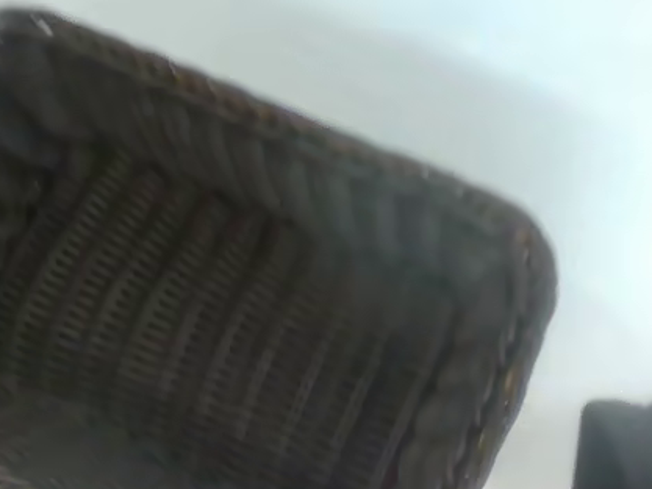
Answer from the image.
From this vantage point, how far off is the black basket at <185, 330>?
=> 508 millimeters
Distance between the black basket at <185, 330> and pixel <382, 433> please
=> 116 millimeters
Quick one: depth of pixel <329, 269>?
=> 506 millimeters
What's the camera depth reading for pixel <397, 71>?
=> 533 millimeters
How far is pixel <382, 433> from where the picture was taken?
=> 493 millimeters
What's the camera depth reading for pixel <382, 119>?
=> 530 millimeters
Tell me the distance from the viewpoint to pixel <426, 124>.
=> 527 millimeters
